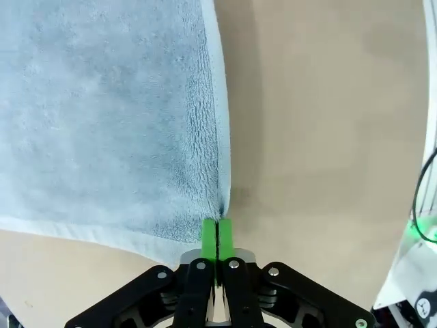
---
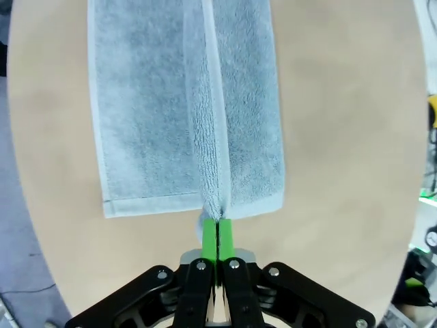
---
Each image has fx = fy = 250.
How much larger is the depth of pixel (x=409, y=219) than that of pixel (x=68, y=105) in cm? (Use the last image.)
Estimated 15.2 cm.

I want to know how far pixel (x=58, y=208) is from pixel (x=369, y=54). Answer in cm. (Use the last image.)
It's about 41.9 cm.

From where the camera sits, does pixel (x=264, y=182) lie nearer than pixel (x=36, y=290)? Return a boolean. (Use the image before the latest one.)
True

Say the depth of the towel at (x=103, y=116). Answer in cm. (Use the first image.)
It's 16.2 cm away.

